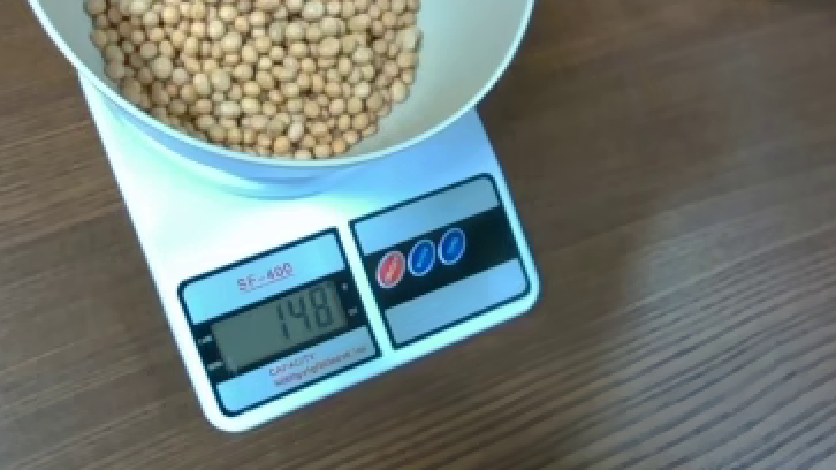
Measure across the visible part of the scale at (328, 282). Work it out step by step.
Real span ≈ 15.0 cm
Edge pixels: (148, 262), (488, 137)
Span in pixels = √((488 − 148)² + (262 − 137)²) = 362 px
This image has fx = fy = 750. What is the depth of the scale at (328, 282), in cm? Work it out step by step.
Distance = focal length × real span ÷ span in pixels = 750 × 15.0 ÷ 362 = 31.1 cm
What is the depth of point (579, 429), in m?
0.331
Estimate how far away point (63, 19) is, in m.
0.235
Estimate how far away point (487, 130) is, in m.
0.346
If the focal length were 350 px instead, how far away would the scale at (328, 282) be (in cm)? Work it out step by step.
Distance = focal length × real span ÷ span in pixels = 350 × 15.0 ÷ 362 = 14.5 cm
